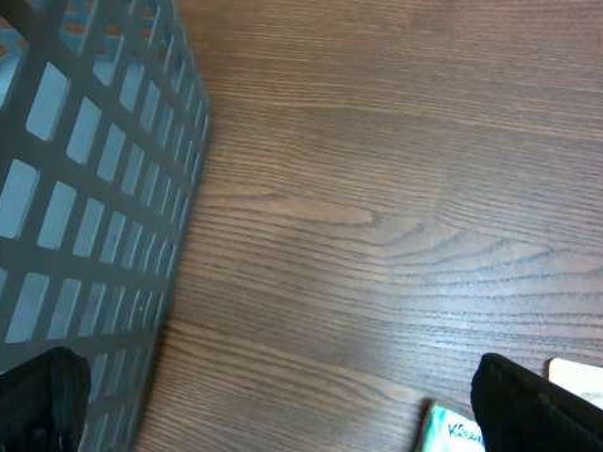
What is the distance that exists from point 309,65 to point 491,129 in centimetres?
16.4

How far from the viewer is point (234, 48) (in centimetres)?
38.3

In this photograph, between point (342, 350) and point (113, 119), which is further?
point (342, 350)

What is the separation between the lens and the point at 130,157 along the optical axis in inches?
8.62

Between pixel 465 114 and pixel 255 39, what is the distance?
0.658ft

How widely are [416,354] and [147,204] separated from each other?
217 mm

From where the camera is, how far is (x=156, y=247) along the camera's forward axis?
277mm

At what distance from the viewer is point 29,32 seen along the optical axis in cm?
13.1

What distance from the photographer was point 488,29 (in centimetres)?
36.0

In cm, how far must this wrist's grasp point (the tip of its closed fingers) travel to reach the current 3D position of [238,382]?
23.8

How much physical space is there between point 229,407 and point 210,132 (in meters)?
0.228

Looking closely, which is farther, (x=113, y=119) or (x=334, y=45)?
(x=334, y=45)

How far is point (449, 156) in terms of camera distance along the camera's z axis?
33.7 centimetres

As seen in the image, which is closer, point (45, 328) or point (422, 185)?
point (45, 328)

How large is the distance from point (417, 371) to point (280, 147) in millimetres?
208

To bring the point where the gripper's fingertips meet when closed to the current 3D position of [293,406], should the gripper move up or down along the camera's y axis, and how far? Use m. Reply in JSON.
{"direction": "down", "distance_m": 0.101}

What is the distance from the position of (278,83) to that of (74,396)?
0.326 m

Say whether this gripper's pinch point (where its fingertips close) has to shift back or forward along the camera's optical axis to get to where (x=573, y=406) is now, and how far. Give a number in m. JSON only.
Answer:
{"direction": "back", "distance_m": 0.024}

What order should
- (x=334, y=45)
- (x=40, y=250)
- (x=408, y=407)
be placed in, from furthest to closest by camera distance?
(x=334, y=45) → (x=408, y=407) → (x=40, y=250)

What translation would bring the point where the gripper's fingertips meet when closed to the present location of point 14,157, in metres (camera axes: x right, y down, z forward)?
(-0.093, -0.058, 0.040)

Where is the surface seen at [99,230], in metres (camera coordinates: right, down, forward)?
(-0.102, 0.002, 0.200)

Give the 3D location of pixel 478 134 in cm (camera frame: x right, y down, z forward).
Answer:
(14.2, -7.4, 33.8)

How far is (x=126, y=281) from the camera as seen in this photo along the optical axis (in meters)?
0.239

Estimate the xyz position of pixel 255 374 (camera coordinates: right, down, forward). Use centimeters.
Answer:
(-3.6, 11.5, 31.2)

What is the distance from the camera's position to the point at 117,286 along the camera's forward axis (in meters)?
0.229

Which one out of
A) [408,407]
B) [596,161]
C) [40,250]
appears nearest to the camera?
[40,250]

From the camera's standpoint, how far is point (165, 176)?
27.1 centimetres
